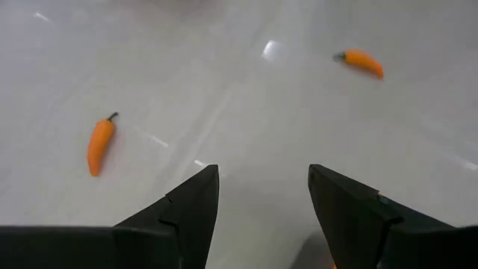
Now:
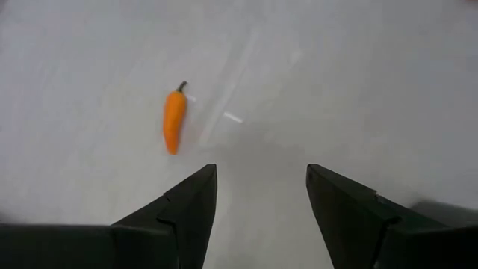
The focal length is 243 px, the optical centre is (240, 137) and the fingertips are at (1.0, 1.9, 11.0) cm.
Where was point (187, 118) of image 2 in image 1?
[114, 146]
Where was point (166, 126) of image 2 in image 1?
[91, 150]
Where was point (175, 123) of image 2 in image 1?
[101, 148]
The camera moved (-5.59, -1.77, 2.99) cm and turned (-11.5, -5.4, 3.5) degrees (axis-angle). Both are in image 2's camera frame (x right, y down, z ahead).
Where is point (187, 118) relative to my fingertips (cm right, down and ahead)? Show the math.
Same point in image 1: (114, 146)
Lens distortion: small
Corrected for the turn = (114, 146) rotated by (11.5, 5.4, -3.5) degrees = (140, 104)
Parallax in x = 140 - 187 = -47 px
Pixels from centre = 140 - 240 = -100 px
Depth = (focal length * move right - pixels from centre * move ahead) / parallax = (243 * (-5.59) - (-100) * 2.99) / (-47) = (-1358.37 - (-299)) / (-47) = -1059.37 / (-47) = 22.5 cm
Right of the camera = (x - centre x) * depth / focal length = (187 - 240) * 22.5 / 243 = -4.9 cm
Down from the camera = (y - centre y) * depth / focal length = (118 - 137) * 22.5 / 243 = -1.8 cm
From the fingertips = (right, down, depth) - fingertips = (-4.9, -1.8, 22.5) - (1.0, 1.9, 11.0) = (-5.9, -3.7, 11.5) cm
If I closed now, would that point be between the fingertips? no
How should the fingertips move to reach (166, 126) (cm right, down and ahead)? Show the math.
Same point in image 1: (91, 150)
Lens distortion: small
Corrected for the turn = (91, 150) rotated by (11.5, 5.4, -3.5) degrees = (120, 110)
Parallax in x = 120 - 166 = -46 px
Pixels from centre = 120 - 240 = -120 px
Depth = (focal length * move right - pixels from centre * move ahead) / parallax = (243 * (-5.59) - (-120) * 2.99) / (-46) = (-1358.37 - (-358.8)) / (-46) = -999.57 / (-46) = 21.7 cm
Right of the camera = (x - centre x) * depth / focal length = (166 - 240) * 21.7 / 243 = -6.6 cm
Down from the camera = (y - centre y) * depth / focal length = (126 - 137) * 21.7 / 243 = -1.0 cm
From the fingertips = (right, down, depth) - fingertips = (-6.6, -1.0, 21.7) - (1.0, 1.9, 11.0) = (-7.6, -2.9, 10.7) cm
If I closed now, would that point be between the fingertips? no
